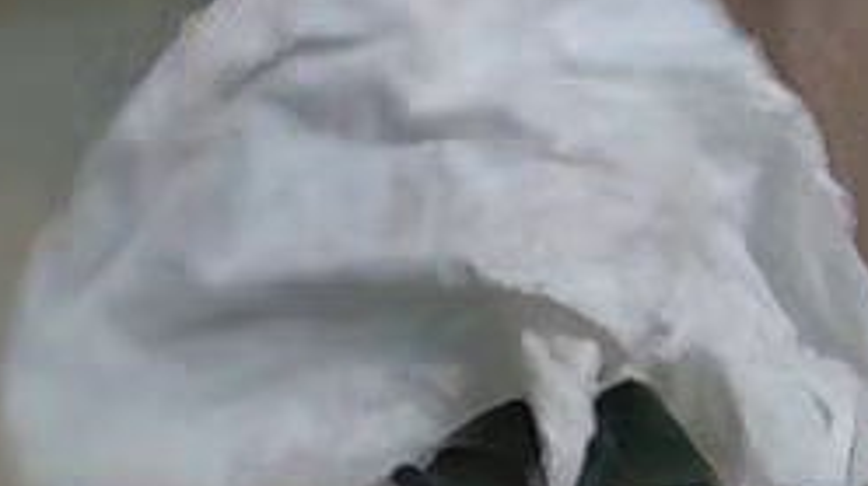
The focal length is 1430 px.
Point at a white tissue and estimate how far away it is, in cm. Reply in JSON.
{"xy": [467, 159], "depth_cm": 11.5}
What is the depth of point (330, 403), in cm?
11.3
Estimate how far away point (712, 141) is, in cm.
12.6
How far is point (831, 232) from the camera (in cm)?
12.6
